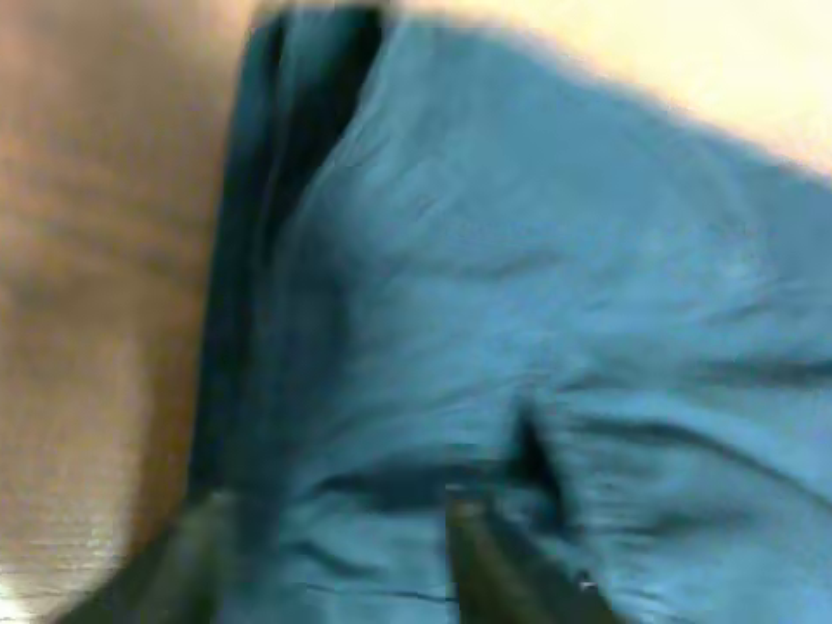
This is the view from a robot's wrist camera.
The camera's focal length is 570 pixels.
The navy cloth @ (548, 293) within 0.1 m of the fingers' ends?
No.
